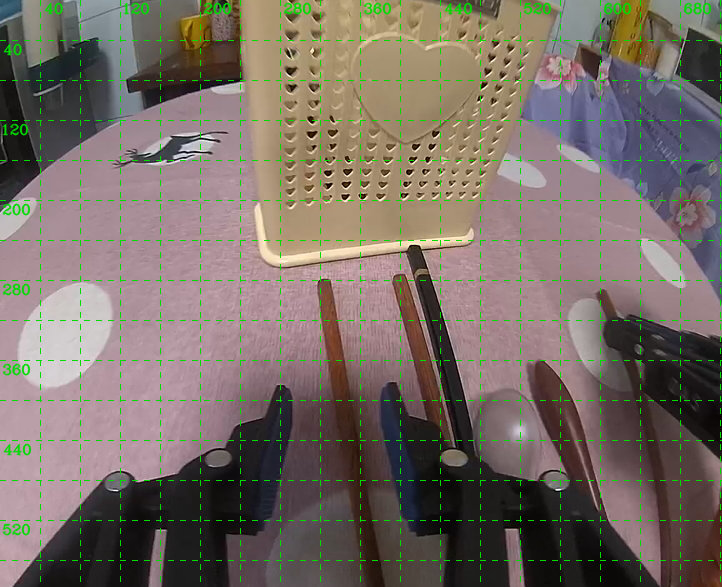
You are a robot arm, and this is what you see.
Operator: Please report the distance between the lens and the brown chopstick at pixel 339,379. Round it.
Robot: about 6 inches
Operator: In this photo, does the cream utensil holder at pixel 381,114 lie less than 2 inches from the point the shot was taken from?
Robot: no
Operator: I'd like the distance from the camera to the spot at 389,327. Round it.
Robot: about 7 inches
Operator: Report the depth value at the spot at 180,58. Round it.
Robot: about 24 inches
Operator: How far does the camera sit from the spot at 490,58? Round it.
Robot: about 5 inches
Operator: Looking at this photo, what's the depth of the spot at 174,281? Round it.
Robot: about 7 inches
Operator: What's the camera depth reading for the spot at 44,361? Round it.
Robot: about 5 inches
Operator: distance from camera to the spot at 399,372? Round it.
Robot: about 6 inches
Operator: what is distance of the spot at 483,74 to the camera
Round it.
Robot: about 5 inches
